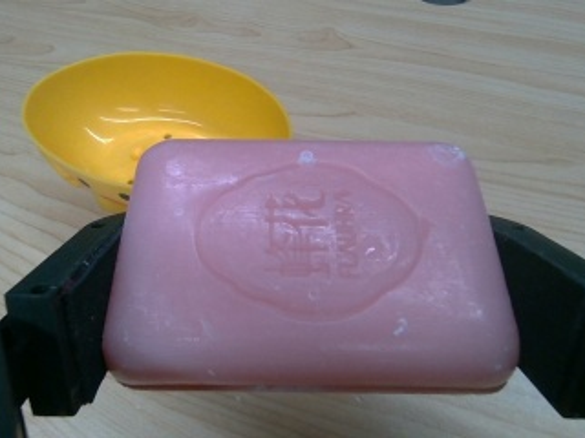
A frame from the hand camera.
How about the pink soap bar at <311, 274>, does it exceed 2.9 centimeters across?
yes
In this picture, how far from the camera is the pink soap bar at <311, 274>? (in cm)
7.3 centimeters
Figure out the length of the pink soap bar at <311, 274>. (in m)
0.073 meters
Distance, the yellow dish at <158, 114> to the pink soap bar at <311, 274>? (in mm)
158 millimeters
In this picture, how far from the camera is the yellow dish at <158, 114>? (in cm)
20.3 centimeters
